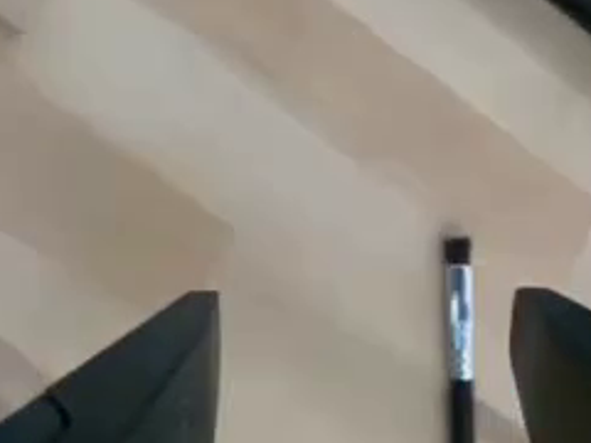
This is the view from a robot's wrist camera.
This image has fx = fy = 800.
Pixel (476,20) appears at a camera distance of 12.0 in.
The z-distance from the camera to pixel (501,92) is 12.0 in.
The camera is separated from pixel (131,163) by 10.9 in.
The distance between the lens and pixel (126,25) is 11.0 in.
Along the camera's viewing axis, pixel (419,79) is 11.8 in out.
